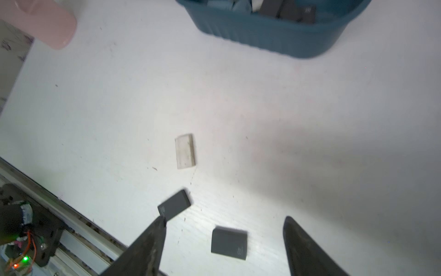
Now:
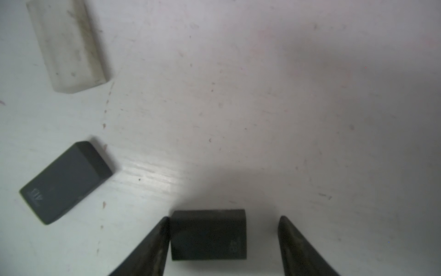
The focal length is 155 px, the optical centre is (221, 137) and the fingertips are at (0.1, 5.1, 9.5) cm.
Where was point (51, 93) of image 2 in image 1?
[175, 169]
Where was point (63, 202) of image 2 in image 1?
[171, 214]
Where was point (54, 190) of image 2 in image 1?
[169, 208]
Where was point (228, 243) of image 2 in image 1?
[237, 249]
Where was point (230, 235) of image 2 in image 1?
[238, 244]
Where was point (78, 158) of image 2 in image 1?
[180, 196]
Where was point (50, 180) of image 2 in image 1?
[168, 204]
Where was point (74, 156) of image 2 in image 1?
[179, 195]
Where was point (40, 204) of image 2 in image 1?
[163, 213]
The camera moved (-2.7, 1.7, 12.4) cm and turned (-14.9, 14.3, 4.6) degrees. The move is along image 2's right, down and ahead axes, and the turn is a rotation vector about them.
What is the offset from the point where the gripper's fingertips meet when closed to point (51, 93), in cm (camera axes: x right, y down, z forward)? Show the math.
Match in image 1: (175, 169)
Lens distortion: small
With the camera's turn undone = (175, 169) rotated by (14.9, -14.3, -4.6) degrees = (132, 135)
Disparity in x = 132 - 51 = 81 px
Pixels from centre = 132 - 221 = -89 px
Depth = (focal length * move right - pixels from centre * move ahead) / disparity = (155 * (-2.7) - (-89) * 12.4) / 81 = (-418.5 - (-1103.6)) / 81 = 685.1 / 81 = 8.5 cm
Right of the camera: about -9.4 cm
Down from the camera: about -2.2 cm
Offset = (right, down, depth) - fingertips = (-9.4, -2.2, 8.5) - (0.1, 5.1, 9.5) = (-9.5, -7.3, -1.0) cm
If I closed now, would that point be between the fingertips? no
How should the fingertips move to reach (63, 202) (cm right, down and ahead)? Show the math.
Match in image 1: (171, 214)
Lens distortion: small
With the camera's turn undone = (171, 214) rotated by (14.9, -14.3, -4.6) degrees = (136, 179)
Disparity in x = 136 - 63 = 73 px
Pixels from centre = 136 - 221 = -85 px
Depth = (focal length * move right - pixels from centre * move ahead) / disparity = (155 * (-2.7) - (-85) * 12.4) / 73 = (-418.5 - (-1054)) / 73 = 635.5 / 73 = 8.7 cm
Right of the camera: about -8.9 cm
Down from the camera: about 3.4 cm
Offset = (right, down, depth) - fingertips = (-8.9, 3.4, 8.7) - (0.1, 5.1, 9.5) = (-9.0, -1.7, -0.8) cm
If I closed now, would that point be between the fingertips? no
